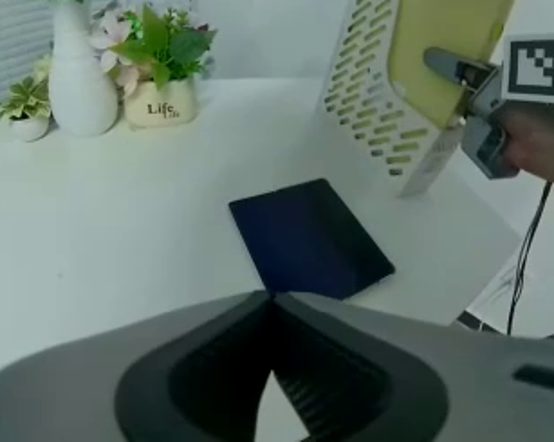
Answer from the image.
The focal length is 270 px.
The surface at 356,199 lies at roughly 383 millimetres from the camera.
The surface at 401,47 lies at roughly 329 millimetres from the camera.
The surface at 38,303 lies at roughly 214 millimetres from the camera.
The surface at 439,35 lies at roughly 275 millimetres from the camera.
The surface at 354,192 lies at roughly 393 millimetres from the camera.
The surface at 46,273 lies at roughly 231 millimetres from the camera.
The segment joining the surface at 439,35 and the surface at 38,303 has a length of 555 millimetres.
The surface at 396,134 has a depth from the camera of 388 millimetres.
